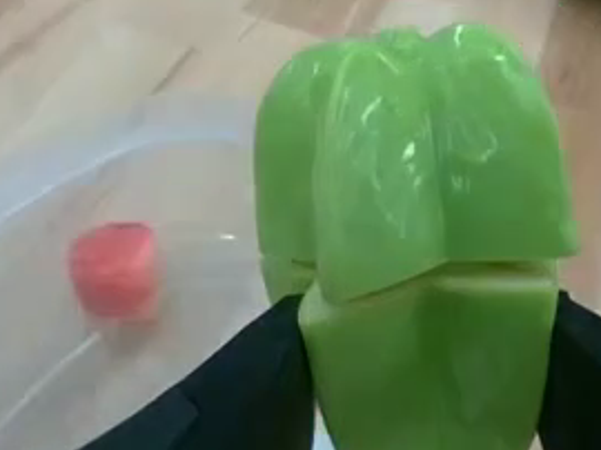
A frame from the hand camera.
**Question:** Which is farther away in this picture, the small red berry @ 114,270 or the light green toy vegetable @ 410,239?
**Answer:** small red berry

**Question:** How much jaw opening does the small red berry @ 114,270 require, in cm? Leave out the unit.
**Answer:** 2.5

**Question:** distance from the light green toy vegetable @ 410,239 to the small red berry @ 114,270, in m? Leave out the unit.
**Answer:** 0.137

